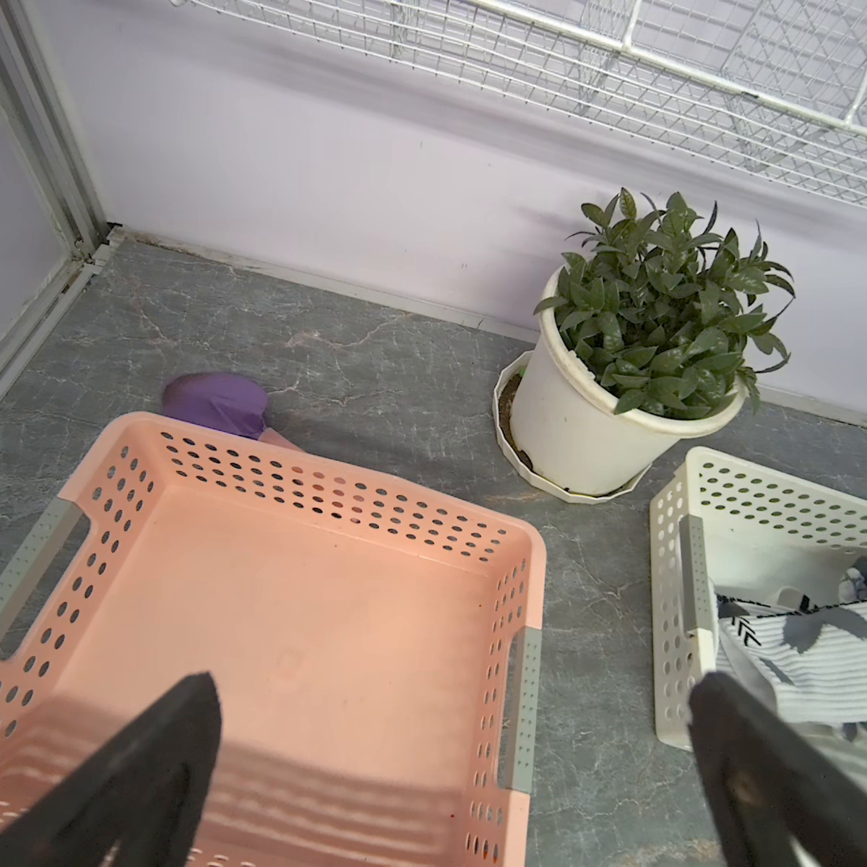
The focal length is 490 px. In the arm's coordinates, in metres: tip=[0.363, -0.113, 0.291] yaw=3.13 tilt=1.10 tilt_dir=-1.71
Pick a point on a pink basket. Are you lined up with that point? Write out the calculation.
Pink basket: at (272, 567)
Where the gripper would land if lowered vertically: (347, 769)
Gap right in the image: about -0.068 m
Gap up in the image: about 0.118 m
Image right, in the arm's axes = (cos(yaw), sin(yaw)) = (cos(3.13), sin(3.13)) = (-1.000, 0.012)
Image up, in the arm's axes = (-sin(yaw), cos(yaw)) = (-0.012, -1.000)
Move = gap right * image right + gap up * image up = -0.068 * (-1.000, 0.012) + 0.118 * (-0.012, -1.000) = (0.067, -0.119) m
New position = tip + move = (0.363, -0.113) + (0.067, -0.119) = (0.430, -0.232) m
Length of the move = sqrt(0.067^2 + (-0.119)^2) = 0.137 m
Lined up (within 0.02 m)? 0.137 >= 0.02, so no
